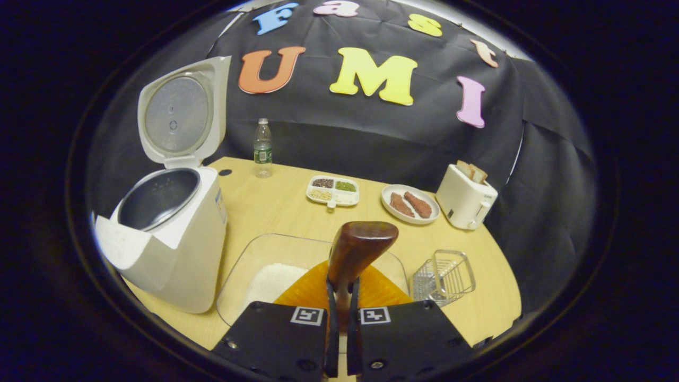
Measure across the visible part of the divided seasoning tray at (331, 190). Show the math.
Real span ≈ 16.2 cm
Edge pixels: (306, 189), (359, 195)
Span in the image = √((359 − 306)² + (195 − 189)²) = 53 px
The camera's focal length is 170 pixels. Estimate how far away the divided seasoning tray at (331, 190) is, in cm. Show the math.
Distance = focal length × real span ÷ span in the image = 170 × 16.2 ÷ 53 = 52.0 cm
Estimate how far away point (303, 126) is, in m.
0.660
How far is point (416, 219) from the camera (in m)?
0.430
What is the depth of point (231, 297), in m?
0.185
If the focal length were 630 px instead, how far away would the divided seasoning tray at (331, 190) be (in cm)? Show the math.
Distance = focal length × real span ÷ span in the image = 630 × 16.2 ÷ 53 = 192.6 cm
